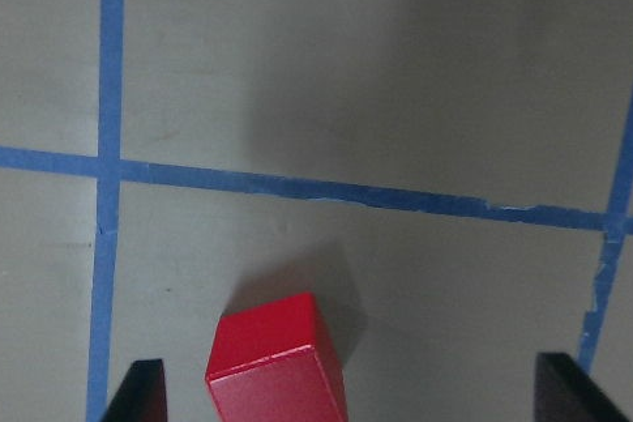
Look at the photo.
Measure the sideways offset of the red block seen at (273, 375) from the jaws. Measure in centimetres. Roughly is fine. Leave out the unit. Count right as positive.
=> -2
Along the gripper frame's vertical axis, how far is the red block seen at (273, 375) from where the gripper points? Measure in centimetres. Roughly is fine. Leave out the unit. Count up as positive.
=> -4
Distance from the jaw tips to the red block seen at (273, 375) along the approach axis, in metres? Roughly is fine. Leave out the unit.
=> 0.08
